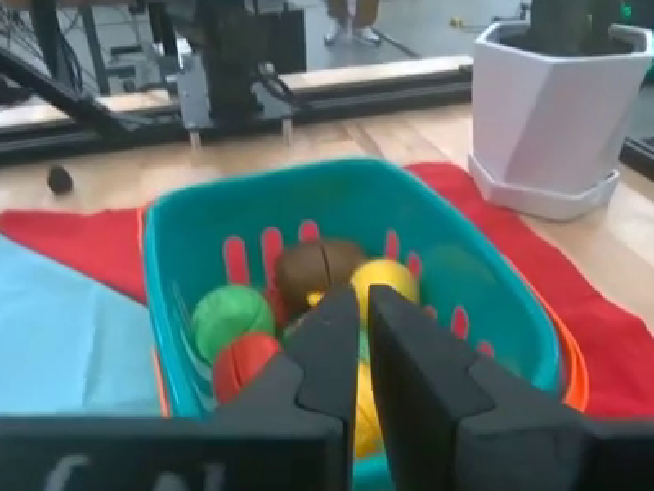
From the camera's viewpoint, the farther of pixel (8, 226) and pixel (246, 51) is pixel (246, 51).
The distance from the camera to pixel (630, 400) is 308 millimeters.
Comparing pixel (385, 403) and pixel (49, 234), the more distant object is pixel (49, 234).
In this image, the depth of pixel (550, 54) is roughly 418 millimeters.
